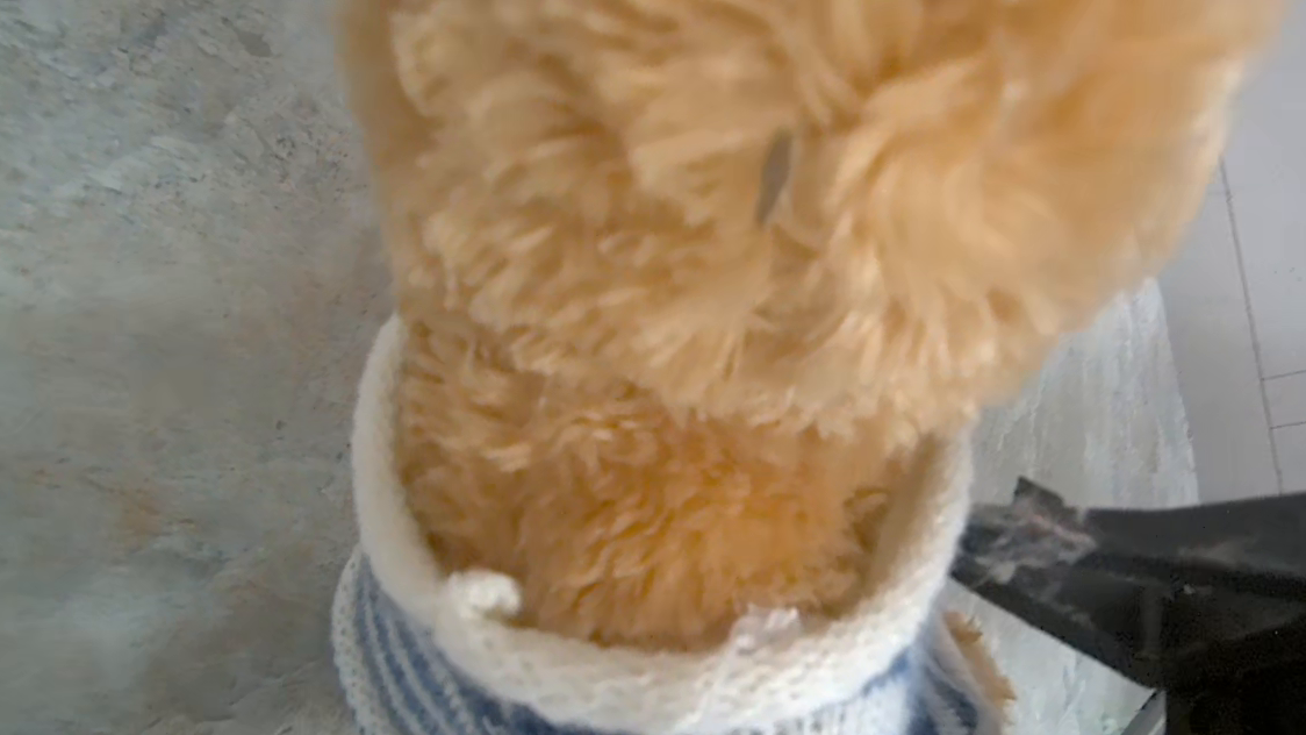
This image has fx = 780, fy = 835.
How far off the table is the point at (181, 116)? About 0 mm
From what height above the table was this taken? About 173 mm
